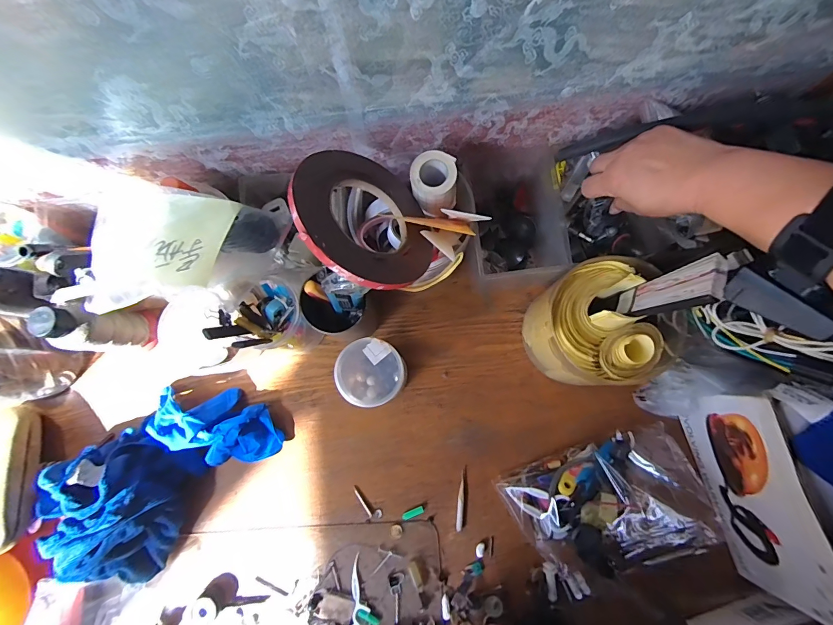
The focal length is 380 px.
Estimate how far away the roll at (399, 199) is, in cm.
33.9
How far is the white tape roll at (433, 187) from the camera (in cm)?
38.5
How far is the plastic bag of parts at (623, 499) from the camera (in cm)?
41.4
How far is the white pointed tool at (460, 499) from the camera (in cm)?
44.4
